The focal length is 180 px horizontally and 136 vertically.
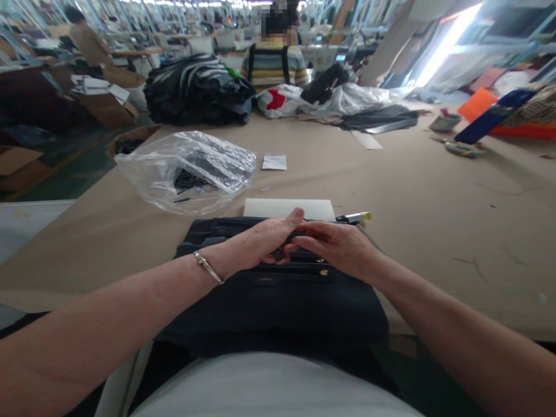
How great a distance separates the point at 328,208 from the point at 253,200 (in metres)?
0.174

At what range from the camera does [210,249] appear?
195 millimetres

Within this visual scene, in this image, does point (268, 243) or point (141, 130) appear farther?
point (141, 130)

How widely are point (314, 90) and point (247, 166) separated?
617 mm

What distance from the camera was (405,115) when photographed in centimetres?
82.1

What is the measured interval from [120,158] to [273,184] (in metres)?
0.342

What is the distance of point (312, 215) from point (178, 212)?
30.7 centimetres

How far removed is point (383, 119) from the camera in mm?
801

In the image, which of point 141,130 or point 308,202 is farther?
point 141,130

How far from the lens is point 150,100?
67.8cm

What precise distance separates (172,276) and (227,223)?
0.207 m

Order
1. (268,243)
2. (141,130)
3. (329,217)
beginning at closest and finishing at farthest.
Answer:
(268,243) < (329,217) < (141,130)

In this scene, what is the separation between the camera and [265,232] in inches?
8.44

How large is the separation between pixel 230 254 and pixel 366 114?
98.7 centimetres

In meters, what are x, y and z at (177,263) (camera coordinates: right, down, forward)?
(-0.104, 0.075, 0.179)

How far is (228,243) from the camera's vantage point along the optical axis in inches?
7.92

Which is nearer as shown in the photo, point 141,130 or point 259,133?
point 259,133

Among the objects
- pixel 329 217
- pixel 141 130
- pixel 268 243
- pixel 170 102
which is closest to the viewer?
pixel 268 243

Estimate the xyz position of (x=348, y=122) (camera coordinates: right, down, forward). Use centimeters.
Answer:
(29.2, -47.5, 79.5)

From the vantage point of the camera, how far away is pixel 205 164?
0.362 m

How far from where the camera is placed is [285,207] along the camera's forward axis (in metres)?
0.418

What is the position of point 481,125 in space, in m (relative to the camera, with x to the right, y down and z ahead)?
(0.685, -0.375, 0.679)

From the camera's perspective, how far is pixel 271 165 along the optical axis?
1.871 ft
